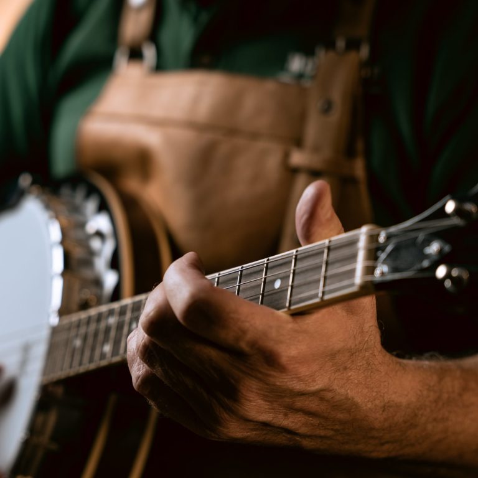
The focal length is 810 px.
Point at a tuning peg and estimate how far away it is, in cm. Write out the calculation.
Location: (452, 277)
Edges: (435, 270), (467, 283)
Apparent size = √((467 − 435)² + (283 − 270)²) = 35 px
Actual size ≈ 2.4 cm
Distance from the camera = focal length × actual size / apparent size = 810 × 2.4 / 35 = 55.5 cm
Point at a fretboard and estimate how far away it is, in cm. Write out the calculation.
Location: (243, 281)
Edges: (48, 351), (372, 251)
Apparent size = √((372 − 48)² + (351 − 251)²) = 339 px
Actual size ≈ 27.8 cm
Distance from the camera = focal length × actual size / apparent size = 810 × 27.8 / 339 = 66.4 cm
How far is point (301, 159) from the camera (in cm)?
95.6
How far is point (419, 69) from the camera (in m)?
0.961
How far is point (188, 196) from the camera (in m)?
1.020
